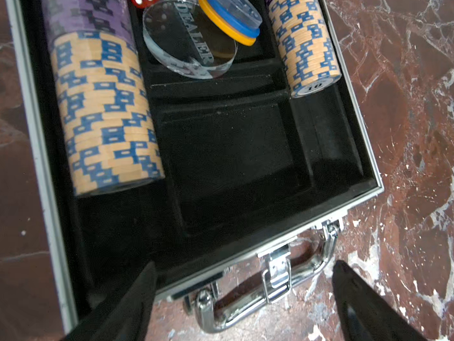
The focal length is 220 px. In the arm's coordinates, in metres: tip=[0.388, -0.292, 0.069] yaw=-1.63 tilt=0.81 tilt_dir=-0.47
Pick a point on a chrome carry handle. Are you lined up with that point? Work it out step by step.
Chrome carry handle: pixel (203, 310)
Spot straight below the gripper: (229, 264)
Offset right in the picture: about -0.007 m
Offset up in the picture: about -0.026 m
Picture right, in the arm's axes = (cos(yaw), sin(yaw)) = (cos(-1.63), sin(-1.63)) = (-0.059, -0.998)
Picture up, in the arm's axes = (-sin(yaw), cos(yaw)) = (0.998, -0.059)
Move = offset right * picture right + offset up * picture up = -0.007 * (-0.059, -0.998) + (-0.026) * (0.998, -0.059) = (-0.026, 0.009) m
Target = tip + move = (0.388, -0.292) + (-0.026, 0.009) = (0.362, -0.283) m
Distance to move = sqrt((-0.026)^2 + 0.009^2) = 0.028 m
Lined up (within 0.02 m)? 0.028 >= 0.02, so no
